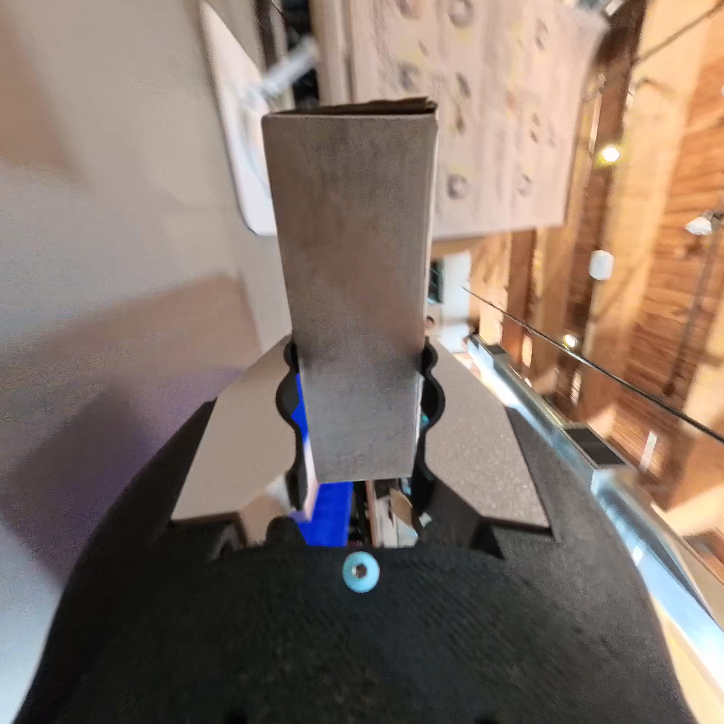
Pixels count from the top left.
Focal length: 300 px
In the real scene, point 476,523 and point 612,384 are separated by 172.5 inches, point to point.
In the real scene, point 560,467 and point 76,527 are separated by 9.1 inches, point to point.
In the real scene, point 234,193 and point 180,139 are separated by 3.8 inches, point to point.
The distance from the camera to point 234,193 comes out to 14.4 inches.
From the lens, point 180,139 is about 10.6 inches away.
